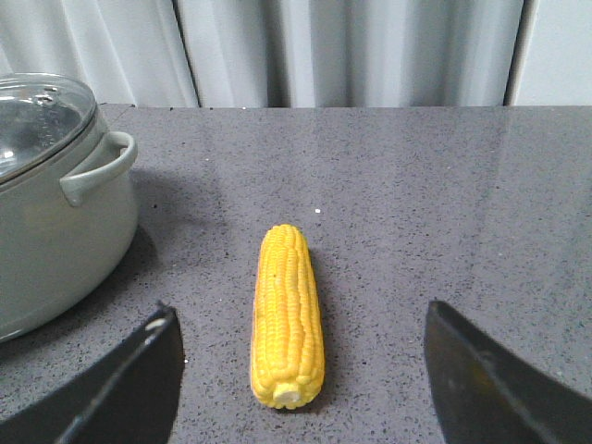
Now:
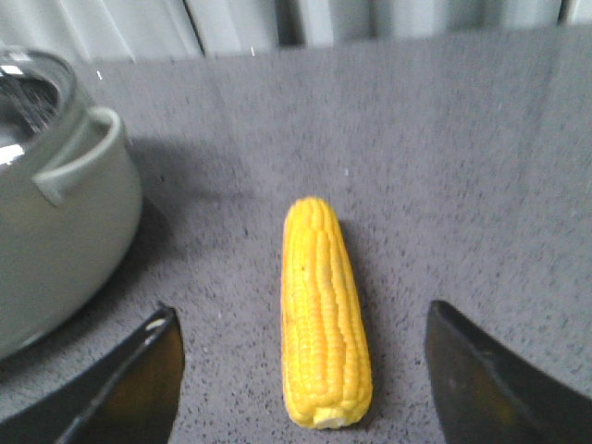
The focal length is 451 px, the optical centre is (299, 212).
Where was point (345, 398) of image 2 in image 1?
[301, 373]
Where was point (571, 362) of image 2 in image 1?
hidden
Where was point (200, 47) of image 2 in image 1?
[197, 102]
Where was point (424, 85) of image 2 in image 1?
[388, 146]
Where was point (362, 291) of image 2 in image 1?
[323, 305]
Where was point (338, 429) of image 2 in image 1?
[293, 411]
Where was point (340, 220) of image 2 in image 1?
[309, 248]
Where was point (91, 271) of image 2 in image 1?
[88, 272]
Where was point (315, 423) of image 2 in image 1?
[275, 397]
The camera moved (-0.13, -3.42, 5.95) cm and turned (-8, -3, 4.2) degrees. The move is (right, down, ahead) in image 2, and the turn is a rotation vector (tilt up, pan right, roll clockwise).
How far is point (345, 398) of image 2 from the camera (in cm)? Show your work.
Match in image 1: (301, 373)
Lens distortion: small
With the camera's turn undone = (301, 373) rotated by (8, 3, -4.2) degrees = (333, 304)
Disparity in y = 304 - 398 = -94 px
Pixels from centre = 304 - 212 = 92 px
Depth = (focal length × move down - pixels from centre × move ahead) / disparity = (451 × (-3.42) - 92 × 5.95) / (-94) = (-1542.42 - 547.4) / (-94) = -2089.82 / (-94) = 22.2 cm
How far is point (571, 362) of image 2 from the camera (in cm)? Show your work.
Match in image 1: hidden, so can't triangulate
Depth by eye ≈ 26.6 cm
